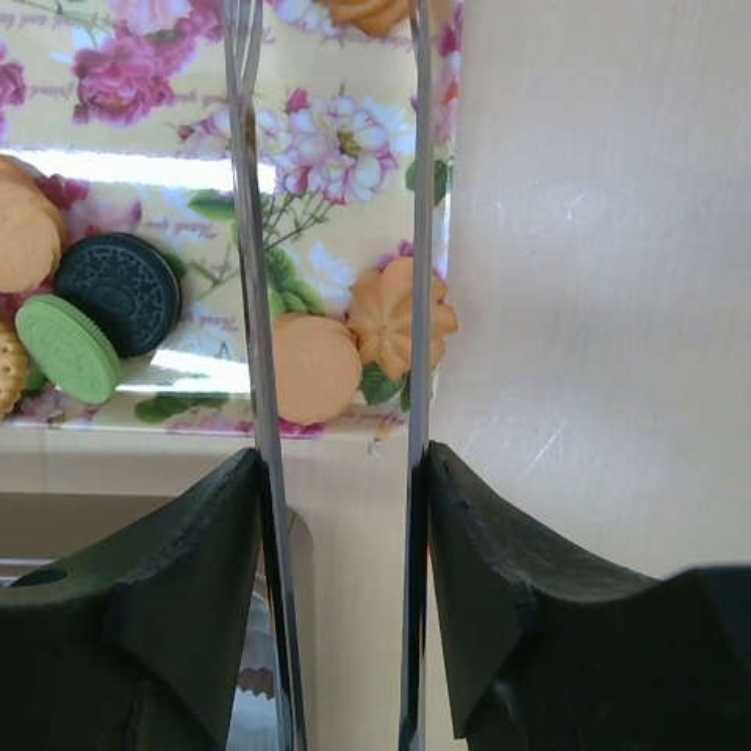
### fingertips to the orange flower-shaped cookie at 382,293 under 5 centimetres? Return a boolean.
False

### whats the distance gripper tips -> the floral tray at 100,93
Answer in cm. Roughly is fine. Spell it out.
Sixteen centimetres.

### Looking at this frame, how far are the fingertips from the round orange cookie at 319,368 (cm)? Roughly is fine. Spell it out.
Eight centimetres.

